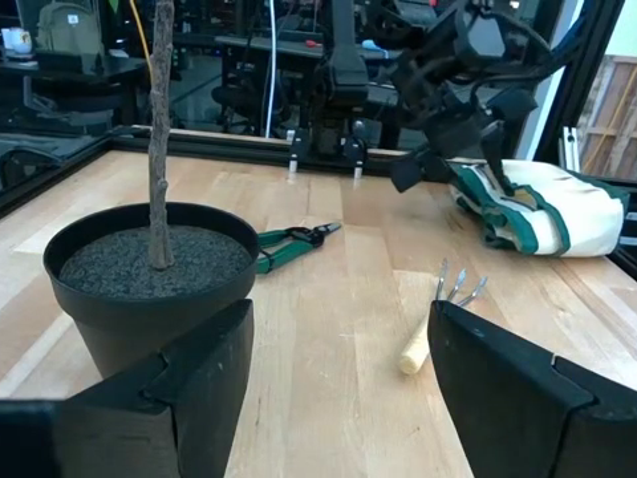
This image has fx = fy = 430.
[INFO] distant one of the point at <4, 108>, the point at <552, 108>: The point at <4, 108>
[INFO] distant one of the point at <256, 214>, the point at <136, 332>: The point at <256, 214>
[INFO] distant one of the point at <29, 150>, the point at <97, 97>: The point at <97, 97>
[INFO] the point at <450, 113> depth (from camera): 52.6 centimeters
